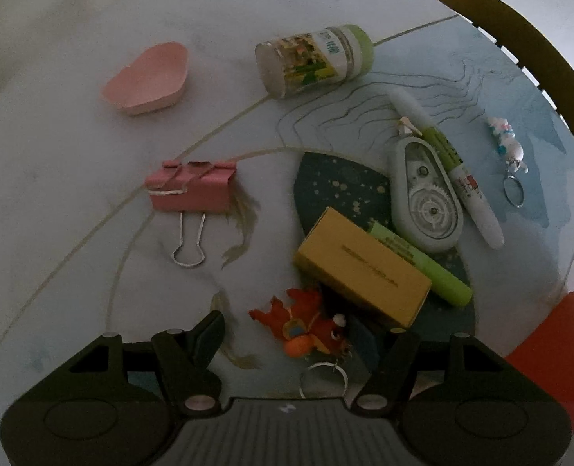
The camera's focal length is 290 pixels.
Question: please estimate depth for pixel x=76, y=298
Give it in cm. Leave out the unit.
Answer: 15.7

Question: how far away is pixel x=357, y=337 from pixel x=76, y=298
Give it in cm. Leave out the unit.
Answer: 17.7

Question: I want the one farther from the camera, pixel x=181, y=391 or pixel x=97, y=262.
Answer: pixel x=97, y=262

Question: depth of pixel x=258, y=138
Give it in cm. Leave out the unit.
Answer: 19.3

